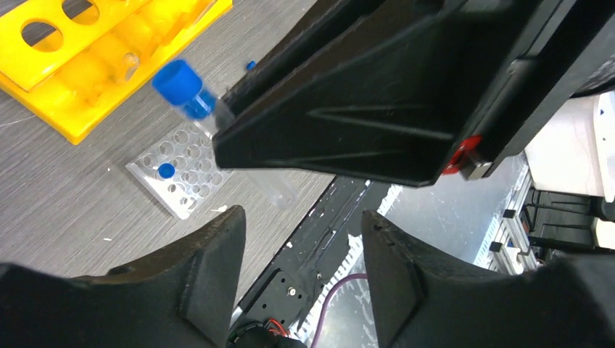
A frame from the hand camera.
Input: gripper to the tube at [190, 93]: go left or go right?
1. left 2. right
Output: 1.
